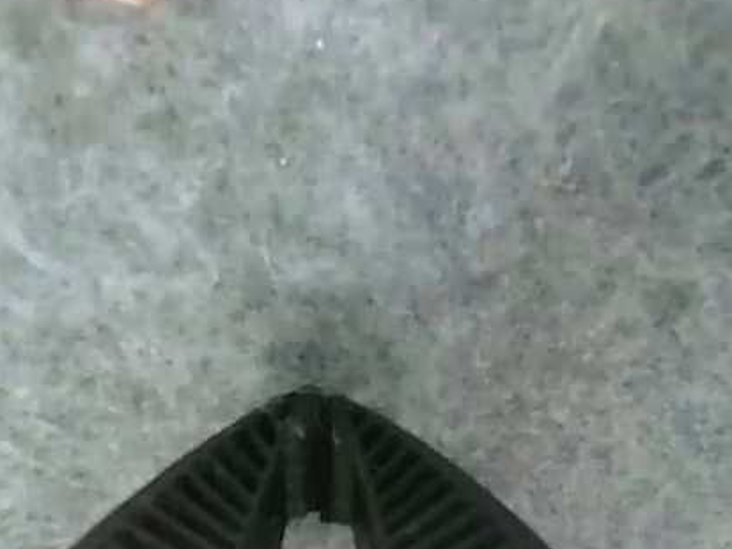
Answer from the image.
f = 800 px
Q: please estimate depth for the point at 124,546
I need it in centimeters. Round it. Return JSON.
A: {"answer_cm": 9}
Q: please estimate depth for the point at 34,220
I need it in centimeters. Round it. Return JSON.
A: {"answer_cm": 11}
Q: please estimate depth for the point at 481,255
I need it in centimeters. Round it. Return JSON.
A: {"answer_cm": 11}
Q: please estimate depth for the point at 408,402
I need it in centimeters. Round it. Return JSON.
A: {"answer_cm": 12}
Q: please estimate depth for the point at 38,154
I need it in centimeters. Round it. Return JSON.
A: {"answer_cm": 11}
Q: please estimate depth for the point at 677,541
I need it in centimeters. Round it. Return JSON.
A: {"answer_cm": 13}
